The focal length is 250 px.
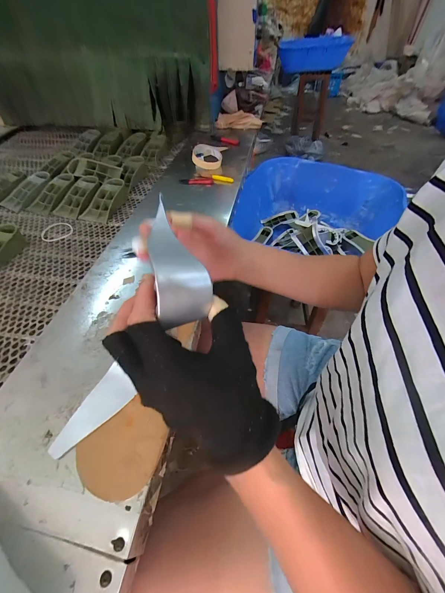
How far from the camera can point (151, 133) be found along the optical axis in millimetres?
851

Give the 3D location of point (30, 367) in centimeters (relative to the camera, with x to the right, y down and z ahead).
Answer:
(-27.0, 10.0, 34.5)

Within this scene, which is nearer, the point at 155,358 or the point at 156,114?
the point at 155,358

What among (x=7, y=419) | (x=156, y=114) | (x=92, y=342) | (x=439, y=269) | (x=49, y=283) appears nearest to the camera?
(x=439, y=269)

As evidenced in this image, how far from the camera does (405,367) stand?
16.9 cm

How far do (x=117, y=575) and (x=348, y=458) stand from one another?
23.5cm

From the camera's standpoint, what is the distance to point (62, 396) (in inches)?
12.57

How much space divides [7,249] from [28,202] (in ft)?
0.680

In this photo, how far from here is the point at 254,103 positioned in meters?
1.026

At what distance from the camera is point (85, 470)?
0.892 feet

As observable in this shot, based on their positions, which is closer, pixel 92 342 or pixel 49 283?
pixel 92 342

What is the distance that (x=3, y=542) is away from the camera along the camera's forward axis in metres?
0.238

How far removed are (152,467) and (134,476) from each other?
0.77 inches

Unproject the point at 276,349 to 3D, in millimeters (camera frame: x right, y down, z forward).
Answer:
(109, 106, 492)

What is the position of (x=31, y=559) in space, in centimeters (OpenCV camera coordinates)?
(-18.0, 24.9, 23.2)

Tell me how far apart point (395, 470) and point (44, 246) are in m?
0.685

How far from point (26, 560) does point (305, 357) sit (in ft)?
1.427

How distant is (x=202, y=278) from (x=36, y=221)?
0.637m

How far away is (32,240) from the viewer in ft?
1.853

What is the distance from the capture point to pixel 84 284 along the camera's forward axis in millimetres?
444

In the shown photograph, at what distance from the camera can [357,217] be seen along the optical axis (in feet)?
3.120

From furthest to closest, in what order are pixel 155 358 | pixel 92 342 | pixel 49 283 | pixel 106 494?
1. pixel 49 283
2. pixel 92 342
3. pixel 106 494
4. pixel 155 358

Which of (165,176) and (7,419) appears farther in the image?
(165,176)
